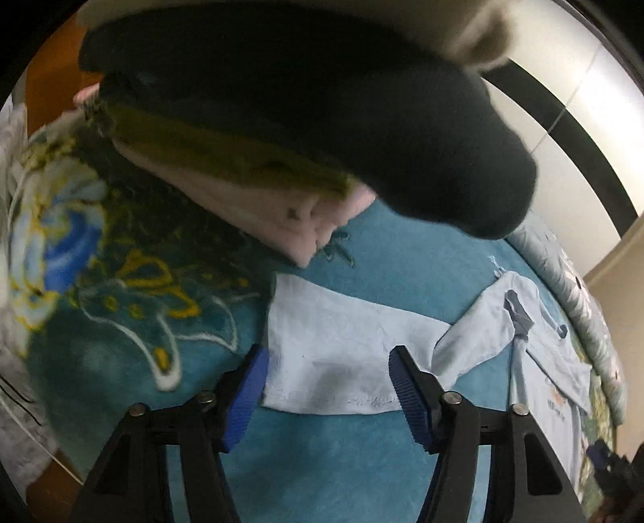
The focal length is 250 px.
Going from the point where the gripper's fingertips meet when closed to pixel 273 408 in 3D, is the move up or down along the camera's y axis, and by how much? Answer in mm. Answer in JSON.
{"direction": "down", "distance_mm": 37}

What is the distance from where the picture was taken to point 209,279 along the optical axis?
0.16 meters

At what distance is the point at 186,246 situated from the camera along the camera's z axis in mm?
171

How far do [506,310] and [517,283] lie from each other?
111mm

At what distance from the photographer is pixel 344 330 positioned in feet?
0.57

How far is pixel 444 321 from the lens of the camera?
0.23 metres

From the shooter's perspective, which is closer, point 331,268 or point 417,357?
point 417,357

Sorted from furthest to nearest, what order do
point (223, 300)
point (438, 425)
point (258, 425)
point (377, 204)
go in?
point (377, 204) > point (223, 300) > point (258, 425) > point (438, 425)

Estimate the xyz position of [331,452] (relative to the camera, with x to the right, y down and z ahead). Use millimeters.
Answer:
(3, 99, 120)

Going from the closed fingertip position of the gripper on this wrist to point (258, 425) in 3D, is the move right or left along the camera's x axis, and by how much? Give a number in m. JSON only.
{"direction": "left", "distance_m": 0.037}

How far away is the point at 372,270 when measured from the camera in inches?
9.20

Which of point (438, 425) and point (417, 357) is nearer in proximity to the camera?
point (438, 425)

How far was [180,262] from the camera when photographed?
161 millimetres

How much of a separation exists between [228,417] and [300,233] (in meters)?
0.13

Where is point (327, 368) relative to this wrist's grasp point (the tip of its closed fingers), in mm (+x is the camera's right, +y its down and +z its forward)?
(1, 19, 20)

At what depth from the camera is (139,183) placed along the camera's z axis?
0.19 m

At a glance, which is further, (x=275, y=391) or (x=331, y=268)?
(x=331, y=268)

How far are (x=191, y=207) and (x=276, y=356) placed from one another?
0.16 m

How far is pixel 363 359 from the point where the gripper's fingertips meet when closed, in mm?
47

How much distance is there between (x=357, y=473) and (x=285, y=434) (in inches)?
1.99

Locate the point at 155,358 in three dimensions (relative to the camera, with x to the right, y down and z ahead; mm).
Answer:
(-101, 44, 117)

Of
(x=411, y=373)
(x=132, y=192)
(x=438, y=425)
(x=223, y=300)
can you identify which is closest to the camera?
(x=438, y=425)

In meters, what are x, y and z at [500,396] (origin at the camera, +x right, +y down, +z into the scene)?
(0.179, 0.115, 0.186)

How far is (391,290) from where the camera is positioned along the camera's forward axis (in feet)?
0.74

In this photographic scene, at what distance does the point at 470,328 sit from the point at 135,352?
0.908ft

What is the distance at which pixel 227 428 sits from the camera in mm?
64

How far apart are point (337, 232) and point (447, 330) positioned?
149 mm
